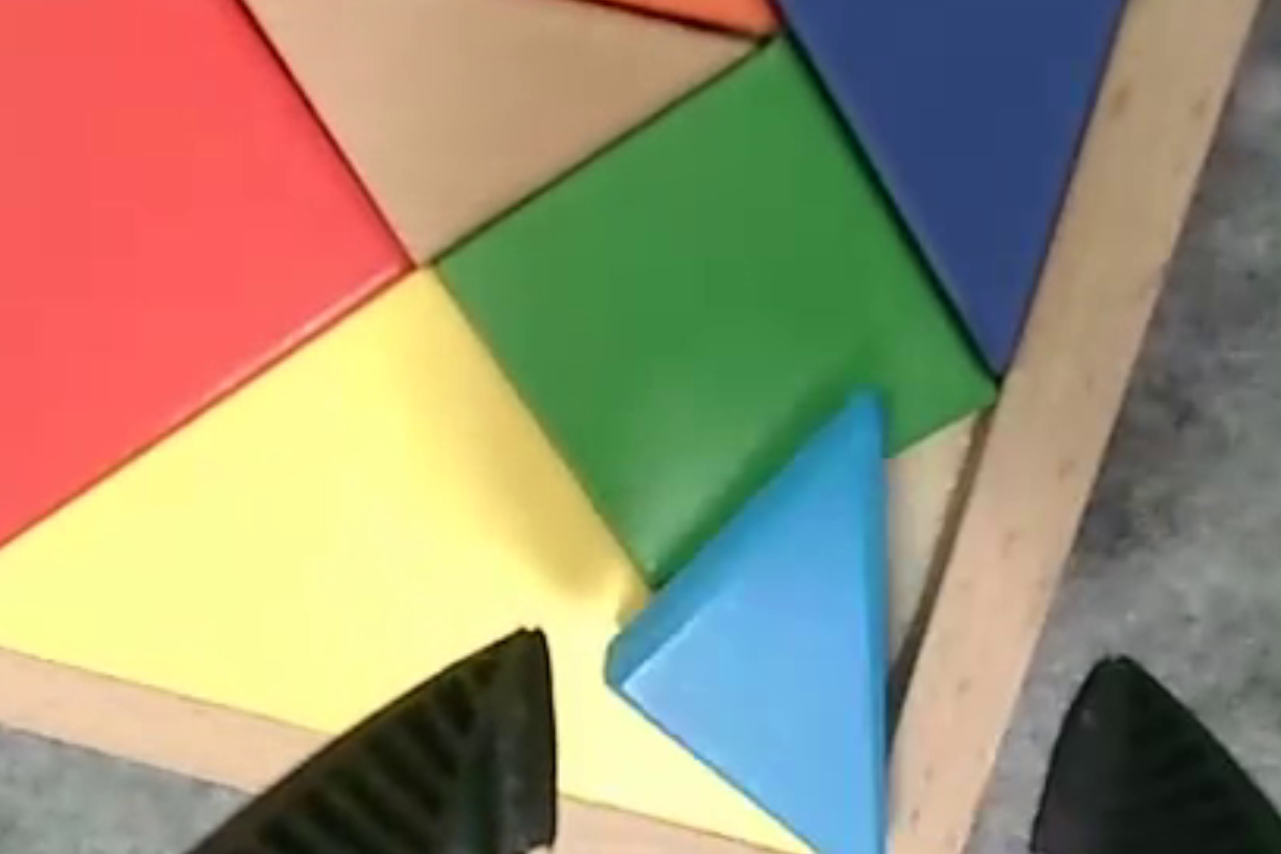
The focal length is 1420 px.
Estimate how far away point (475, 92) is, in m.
0.133
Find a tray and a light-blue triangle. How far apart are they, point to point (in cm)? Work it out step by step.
Tray: at (1081, 425), depth ≈ 13.2 cm
Light-blue triangle: at (783, 651), depth ≈ 14.0 cm
Offset across the image ≈ 3.4 cm
Depth offset = 14.0 - 13.2 = 0.8 cm
Total distance = sqrt(offset across the image^2 + depth offset^2) = sqrt(3.4^2 + 0.8^2) = 3.5 cm
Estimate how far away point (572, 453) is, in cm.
14.3
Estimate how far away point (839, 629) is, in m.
0.139
